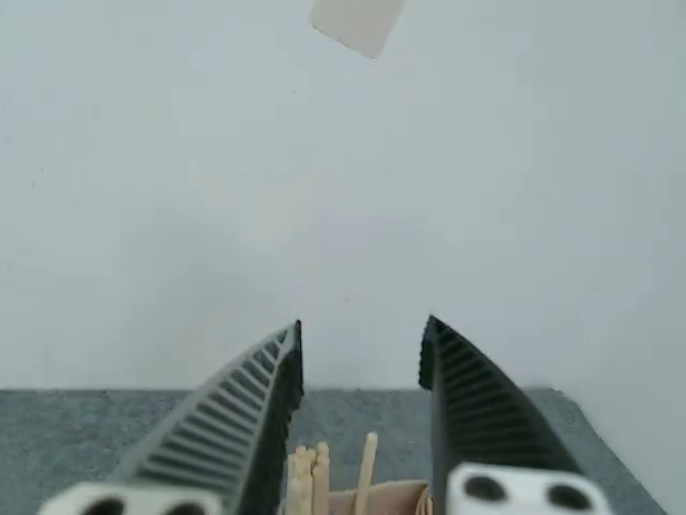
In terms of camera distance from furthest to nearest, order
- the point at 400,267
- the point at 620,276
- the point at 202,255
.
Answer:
the point at 620,276 > the point at 400,267 > the point at 202,255

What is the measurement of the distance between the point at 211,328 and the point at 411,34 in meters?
0.29

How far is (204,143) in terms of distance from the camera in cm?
34.0

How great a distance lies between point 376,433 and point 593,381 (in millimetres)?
387

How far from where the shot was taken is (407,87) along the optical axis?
373 millimetres

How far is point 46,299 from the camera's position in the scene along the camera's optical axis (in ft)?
1.20

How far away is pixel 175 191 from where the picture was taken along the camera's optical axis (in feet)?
1.16

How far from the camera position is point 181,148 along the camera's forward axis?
337mm

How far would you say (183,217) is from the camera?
0.37 metres

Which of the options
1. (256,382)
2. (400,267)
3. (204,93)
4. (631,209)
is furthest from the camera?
(631,209)

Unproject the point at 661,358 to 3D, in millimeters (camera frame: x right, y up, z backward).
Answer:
(425, -133, -643)

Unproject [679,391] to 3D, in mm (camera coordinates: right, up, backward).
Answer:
(435, -170, -624)

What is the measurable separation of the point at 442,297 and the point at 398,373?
0.12m

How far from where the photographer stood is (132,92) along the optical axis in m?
0.31

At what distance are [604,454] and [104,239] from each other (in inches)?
25.87

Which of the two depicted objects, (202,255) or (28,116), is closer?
(28,116)

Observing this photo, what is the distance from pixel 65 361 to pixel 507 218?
1.400 feet

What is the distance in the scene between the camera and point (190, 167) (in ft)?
1.14

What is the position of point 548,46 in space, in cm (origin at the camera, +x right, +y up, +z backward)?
(17.0, 17.4, -39.9)

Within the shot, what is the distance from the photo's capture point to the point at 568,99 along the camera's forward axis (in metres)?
0.44

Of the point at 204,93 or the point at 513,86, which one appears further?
the point at 513,86

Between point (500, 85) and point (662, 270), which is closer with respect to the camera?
point (500, 85)

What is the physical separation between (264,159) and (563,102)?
0.28 meters
